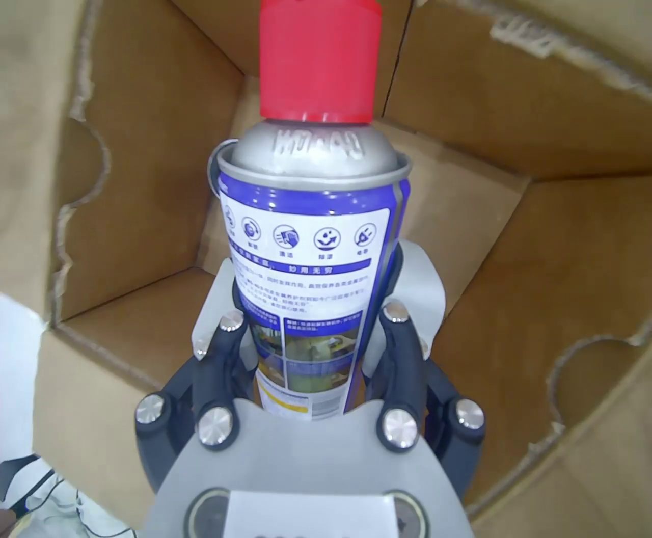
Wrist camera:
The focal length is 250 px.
lens-to-pixel <79, 402> distance - 6 in
closest between the red cap seen at <318, 60> and pixel <496, 252> - the red cap seen at <318, 60>
measured depth of pixel <446, 307> - 10 in
pixel <193, 366> depth value - 3 in
